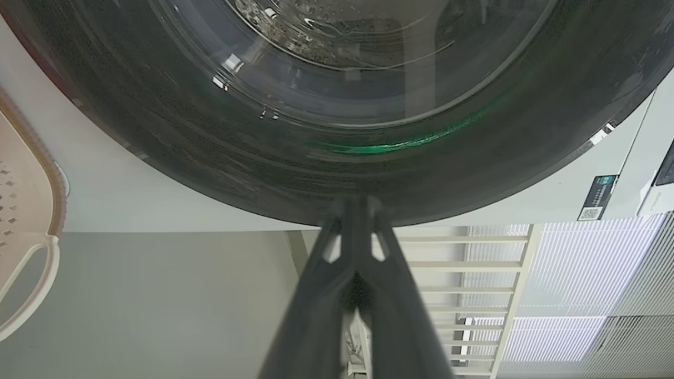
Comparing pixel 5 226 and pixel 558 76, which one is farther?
pixel 5 226

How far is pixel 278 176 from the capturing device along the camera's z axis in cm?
36.3

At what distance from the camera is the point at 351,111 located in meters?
0.35

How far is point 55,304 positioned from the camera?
59.9cm

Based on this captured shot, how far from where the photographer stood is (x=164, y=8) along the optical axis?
0.998 ft

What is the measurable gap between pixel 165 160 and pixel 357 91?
7.00 inches

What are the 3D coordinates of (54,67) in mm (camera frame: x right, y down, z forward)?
(-214, -93, 303)

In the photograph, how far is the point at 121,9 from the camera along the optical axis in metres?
0.29

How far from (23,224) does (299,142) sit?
0.29 metres

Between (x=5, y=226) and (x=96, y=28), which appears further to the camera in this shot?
(x=5, y=226)

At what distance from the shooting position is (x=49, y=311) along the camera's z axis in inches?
23.16

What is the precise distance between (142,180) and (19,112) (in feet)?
0.42

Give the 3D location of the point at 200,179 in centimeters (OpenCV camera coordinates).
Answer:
(-12.0, -0.9, 36.7)

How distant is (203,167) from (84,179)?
0.590 ft

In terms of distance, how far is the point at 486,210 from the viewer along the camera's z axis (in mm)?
434

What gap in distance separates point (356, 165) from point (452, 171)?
83mm

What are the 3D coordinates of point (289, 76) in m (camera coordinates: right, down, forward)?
(-0.042, -0.101, 0.355)

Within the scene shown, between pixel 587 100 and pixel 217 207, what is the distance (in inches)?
14.73

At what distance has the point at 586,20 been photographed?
0.831ft

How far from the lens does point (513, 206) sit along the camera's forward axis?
1.399 feet
